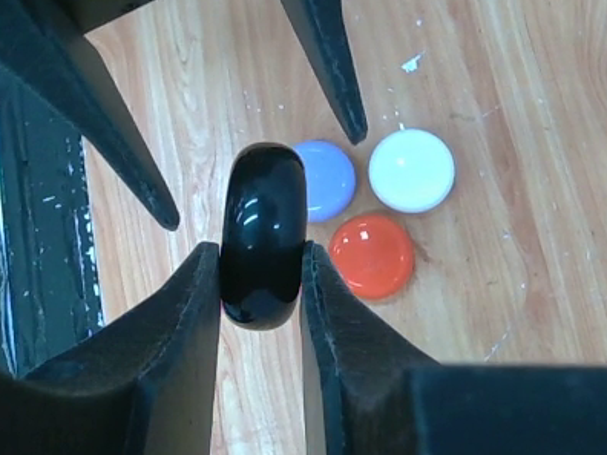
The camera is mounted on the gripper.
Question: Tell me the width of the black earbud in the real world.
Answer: around 19 mm

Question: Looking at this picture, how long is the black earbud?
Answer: around 45 mm

